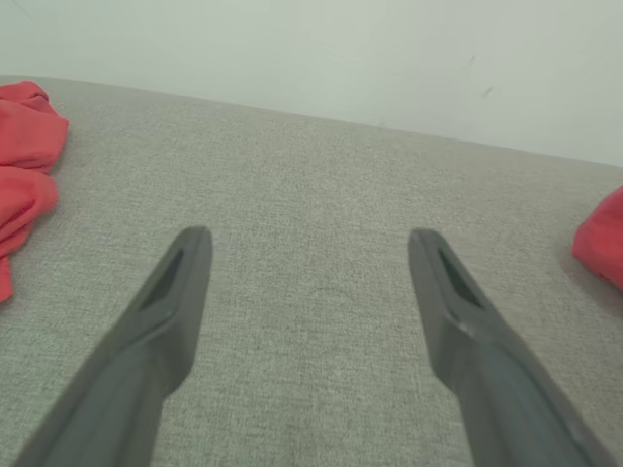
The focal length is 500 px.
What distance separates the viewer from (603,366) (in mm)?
235

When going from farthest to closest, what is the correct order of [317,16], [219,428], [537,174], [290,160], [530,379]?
1. [317,16]
2. [537,174]
3. [290,160]
4. [219,428]
5. [530,379]

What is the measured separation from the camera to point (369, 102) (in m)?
0.619

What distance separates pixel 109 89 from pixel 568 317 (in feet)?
1.325

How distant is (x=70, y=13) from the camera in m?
0.551

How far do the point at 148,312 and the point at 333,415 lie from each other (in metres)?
0.133

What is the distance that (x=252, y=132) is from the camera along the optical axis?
384mm

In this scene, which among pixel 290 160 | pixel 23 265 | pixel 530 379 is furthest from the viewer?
pixel 290 160

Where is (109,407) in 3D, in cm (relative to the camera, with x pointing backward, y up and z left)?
(-6.5, -2.4, 2.8)

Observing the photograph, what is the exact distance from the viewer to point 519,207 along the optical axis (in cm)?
34.2

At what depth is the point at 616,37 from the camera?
0.579m

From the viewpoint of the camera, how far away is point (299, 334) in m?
0.221

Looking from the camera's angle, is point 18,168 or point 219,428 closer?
point 219,428

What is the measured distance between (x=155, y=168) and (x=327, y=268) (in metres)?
0.136

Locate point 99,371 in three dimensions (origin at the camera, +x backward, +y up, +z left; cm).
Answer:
(-6.9, -2.0, 3.1)

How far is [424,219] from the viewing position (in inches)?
12.04

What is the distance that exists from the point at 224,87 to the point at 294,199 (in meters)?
0.357

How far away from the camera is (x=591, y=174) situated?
425 mm

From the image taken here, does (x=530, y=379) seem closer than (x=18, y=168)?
Yes

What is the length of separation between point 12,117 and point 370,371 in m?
0.246

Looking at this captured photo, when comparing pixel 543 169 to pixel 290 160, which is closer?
pixel 290 160

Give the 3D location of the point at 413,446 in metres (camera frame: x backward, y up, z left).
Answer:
(-0.190, -0.083, -0.040)

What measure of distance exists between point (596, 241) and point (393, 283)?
11.9 cm
